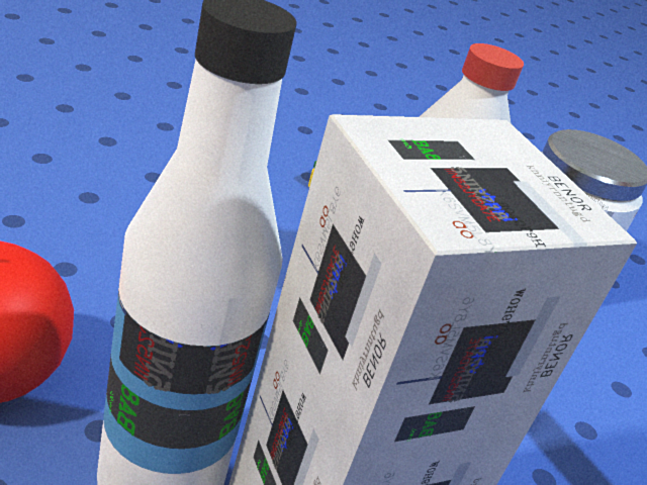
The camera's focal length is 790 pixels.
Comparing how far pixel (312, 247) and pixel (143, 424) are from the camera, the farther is pixel (143, 424).
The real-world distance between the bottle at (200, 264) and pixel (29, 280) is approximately 12.9 centimetres.
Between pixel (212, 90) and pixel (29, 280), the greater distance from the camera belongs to pixel (29, 280).
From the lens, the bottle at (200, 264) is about 27.1 centimetres away.
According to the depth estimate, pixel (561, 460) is 44.7 centimetres from the camera.
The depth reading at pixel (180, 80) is 72.0 centimetres.
